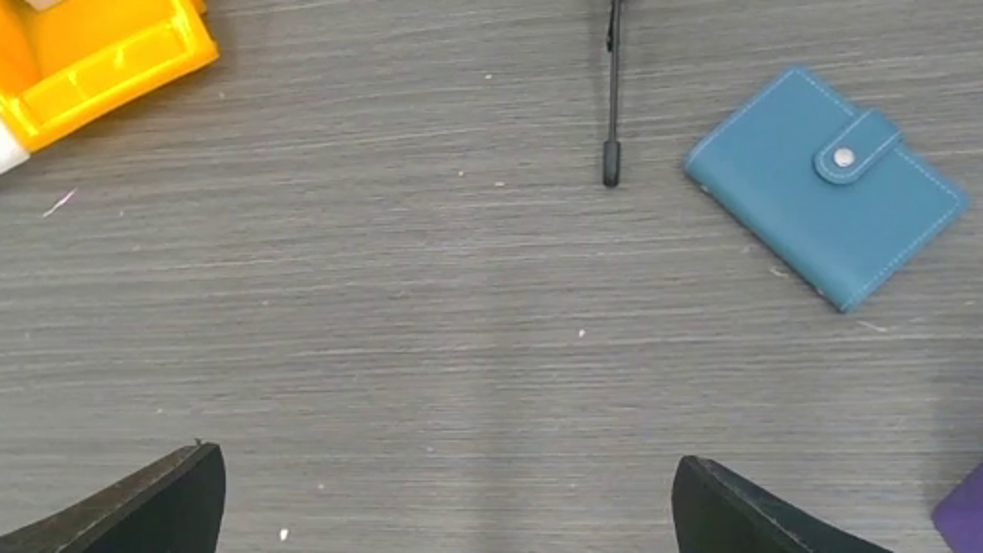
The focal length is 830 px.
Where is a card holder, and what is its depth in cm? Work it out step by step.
Position in the image: (808, 167)
Edge pixels: (746, 106), (905, 261)
Size in pixels = √((905 - 746)² + (261 - 106)²) = 222 px
Actual size ≈ 10.2 cm
Depth = focal length × actual size / size in pixels = 830 × 10.2 / 222 = 38.1 cm
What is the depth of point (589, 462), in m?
0.383
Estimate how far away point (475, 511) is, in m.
0.387
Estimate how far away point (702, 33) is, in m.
0.427
